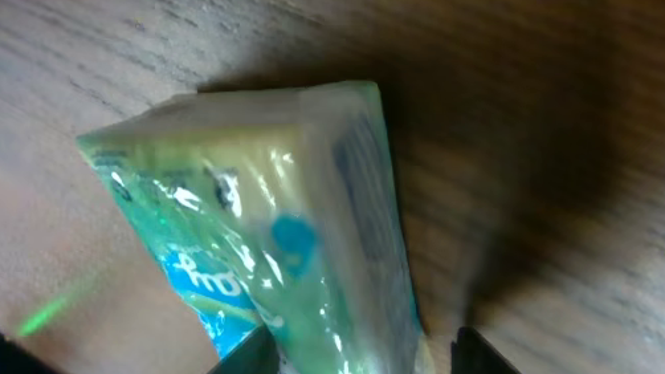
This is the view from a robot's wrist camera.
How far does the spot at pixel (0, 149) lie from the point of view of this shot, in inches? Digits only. 6.7
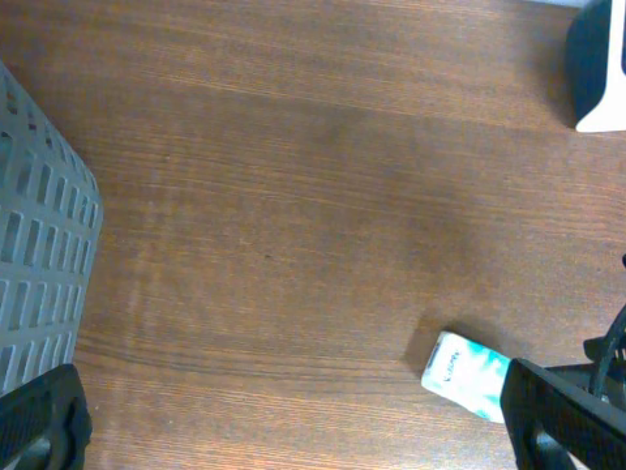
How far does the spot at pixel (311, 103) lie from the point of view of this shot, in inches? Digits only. 16.9
